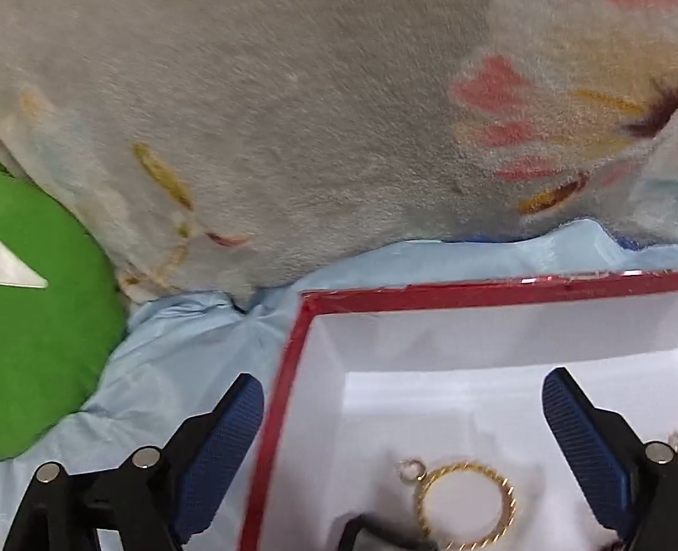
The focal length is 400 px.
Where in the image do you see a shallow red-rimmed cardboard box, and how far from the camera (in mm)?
(599, 287), 186 mm

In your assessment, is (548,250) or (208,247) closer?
(548,250)

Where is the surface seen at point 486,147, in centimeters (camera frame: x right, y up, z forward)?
(9.1, 8.1, 22.6)

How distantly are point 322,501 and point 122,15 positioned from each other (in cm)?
32.6

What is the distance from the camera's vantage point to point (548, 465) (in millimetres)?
199

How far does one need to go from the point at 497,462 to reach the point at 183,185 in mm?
295

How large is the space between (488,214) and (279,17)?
198 mm

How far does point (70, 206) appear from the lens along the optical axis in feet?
1.134

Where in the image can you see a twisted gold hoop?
[468, 505]

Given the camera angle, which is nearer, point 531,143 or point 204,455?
point 204,455

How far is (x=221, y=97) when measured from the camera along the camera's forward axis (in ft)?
0.734

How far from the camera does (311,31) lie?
18.4cm

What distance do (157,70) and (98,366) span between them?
1.038 ft

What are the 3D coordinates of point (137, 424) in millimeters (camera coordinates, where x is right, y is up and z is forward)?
(-181, -129, 297)

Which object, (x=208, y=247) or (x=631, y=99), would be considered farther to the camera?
(x=208, y=247)

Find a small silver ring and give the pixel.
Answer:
(410, 470)

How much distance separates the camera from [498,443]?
0.221 m

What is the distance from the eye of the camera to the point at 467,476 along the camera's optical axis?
0.694ft

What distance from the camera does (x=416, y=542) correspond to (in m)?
0.167

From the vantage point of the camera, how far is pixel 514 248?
0.794 ft
